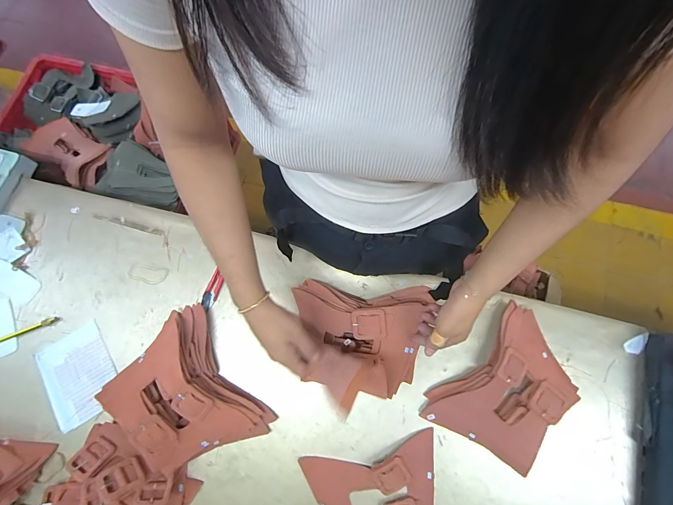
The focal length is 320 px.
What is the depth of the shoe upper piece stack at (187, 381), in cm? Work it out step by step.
Edges: (171, 312), (256, 436)
Actual size ≈ 24.1 cm
Size in the image = √((256 − 171)² + (436 − 312)²) = 150 px
Depth = focal length × actual size ÷ size in the image = 320 × 24.1 ÷ 150 = 51.4 cm
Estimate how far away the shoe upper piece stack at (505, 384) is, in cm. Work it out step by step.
Edges: (530, 309), (446, 428)
Actual size ≈ 23.7 cm
Size in the image = √((530 − 446)² + (428 − 309)²) = 146 px
Depth = focal length × actual size ÷ size in the image = 320 × 23.7 ÷ 146 = 51.9 cm
